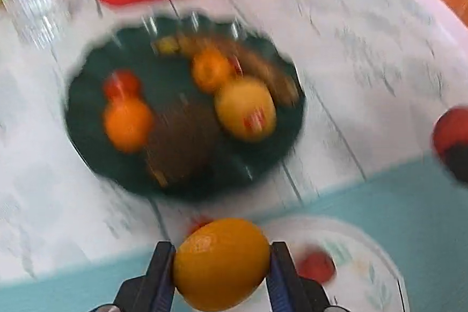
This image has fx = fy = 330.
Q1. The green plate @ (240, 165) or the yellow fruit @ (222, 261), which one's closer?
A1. The yellow fruit.

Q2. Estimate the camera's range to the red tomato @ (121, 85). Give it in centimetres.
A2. Roughly 31 centimetres.

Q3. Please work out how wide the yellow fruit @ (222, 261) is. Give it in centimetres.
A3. Roughly 3 centimetres.

